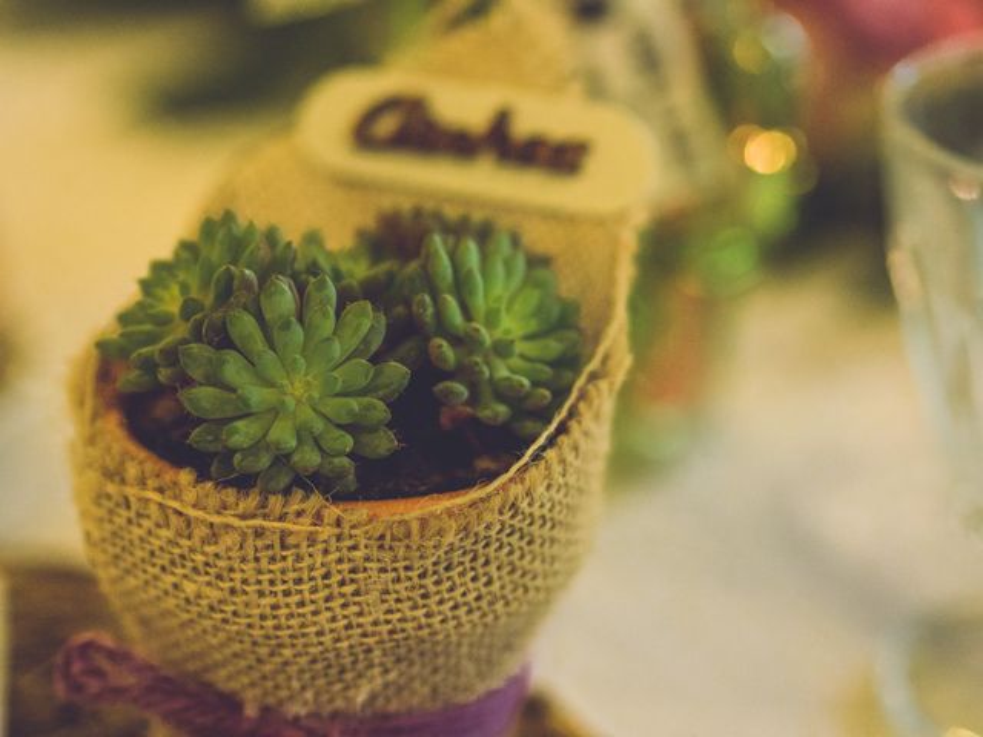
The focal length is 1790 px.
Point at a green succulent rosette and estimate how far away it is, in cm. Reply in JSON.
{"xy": [292, 389], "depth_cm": 23.1}
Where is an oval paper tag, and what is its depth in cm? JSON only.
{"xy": [478, 143], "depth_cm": 29.5}
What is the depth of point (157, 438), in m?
0.246
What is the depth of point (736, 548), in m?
0.375
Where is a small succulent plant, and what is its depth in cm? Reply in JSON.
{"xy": [343, 347], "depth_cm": 23.3}
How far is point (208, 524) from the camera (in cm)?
23.5
